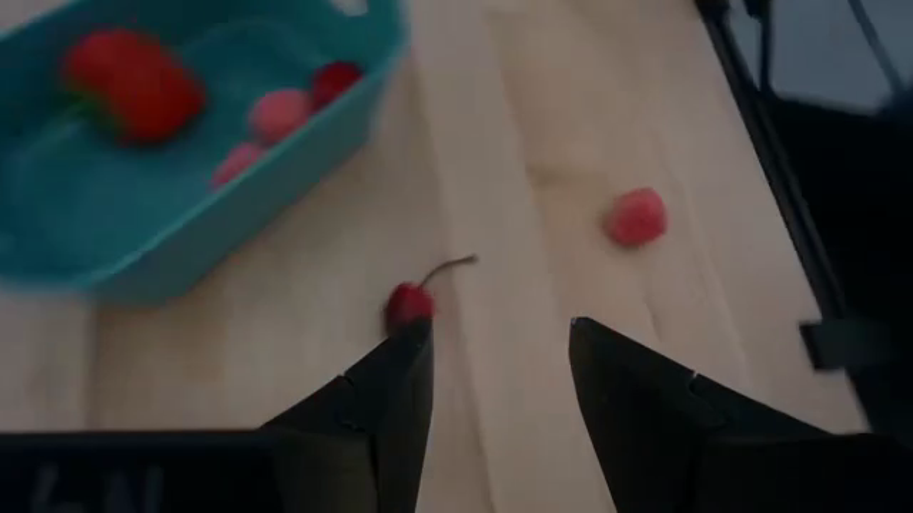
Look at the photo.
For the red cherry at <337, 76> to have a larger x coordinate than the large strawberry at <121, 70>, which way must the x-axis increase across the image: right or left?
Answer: right
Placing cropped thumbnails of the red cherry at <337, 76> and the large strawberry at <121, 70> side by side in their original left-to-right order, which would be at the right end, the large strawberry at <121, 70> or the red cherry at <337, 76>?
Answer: the red cherry
